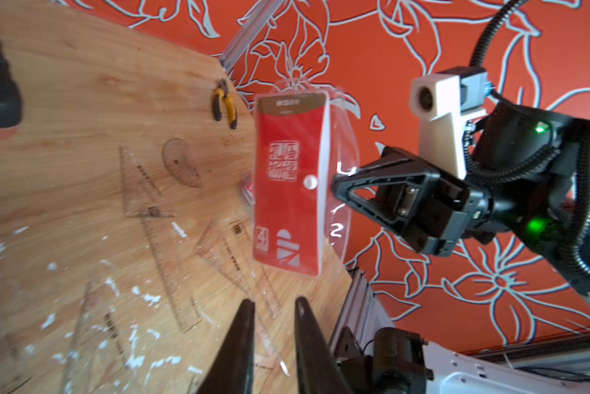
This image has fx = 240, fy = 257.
Suppose you drive the end effector forward by 30 centimetres. Would you still come up short of the ruler at (182, 304)?
no
Lateral offset, tool tip to the ruler at (182, 304)? (Unit: cm) Round it.
11 to the left
